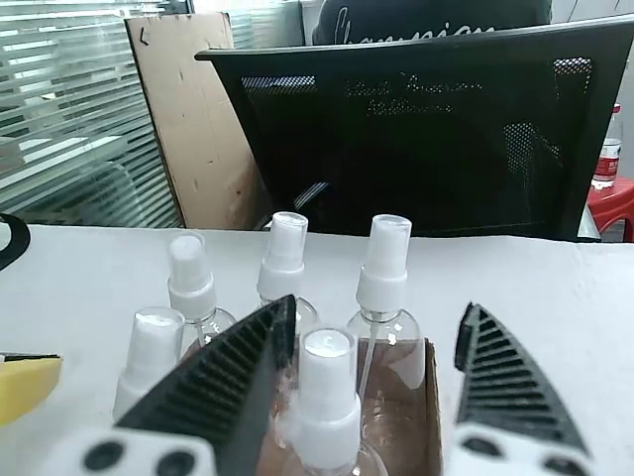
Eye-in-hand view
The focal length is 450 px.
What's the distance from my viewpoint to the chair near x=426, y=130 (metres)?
It's about 0.554 metres away.

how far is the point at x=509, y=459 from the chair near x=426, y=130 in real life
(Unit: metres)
They're about 0.520 metres apart.

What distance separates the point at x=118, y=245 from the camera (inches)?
Roughly 22.9 inches.

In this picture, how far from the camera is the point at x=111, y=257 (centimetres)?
Around 55.4 centimetres.

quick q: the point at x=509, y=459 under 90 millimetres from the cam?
yep

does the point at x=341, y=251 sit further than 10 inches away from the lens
yep

